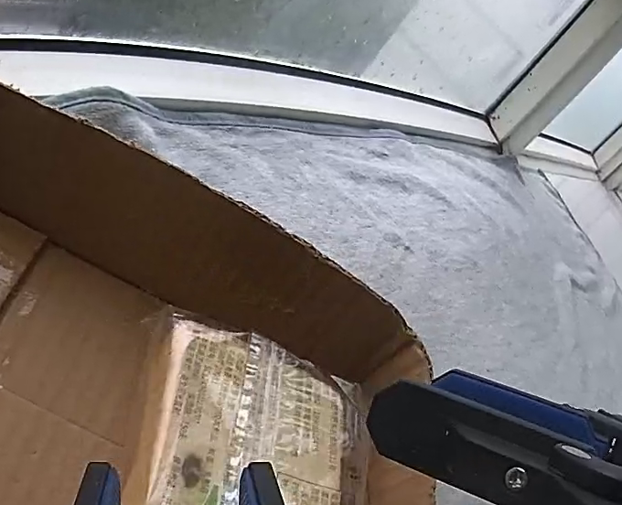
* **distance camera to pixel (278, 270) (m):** 0.242
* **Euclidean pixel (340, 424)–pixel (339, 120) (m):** 0.328
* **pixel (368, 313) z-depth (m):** 0.249
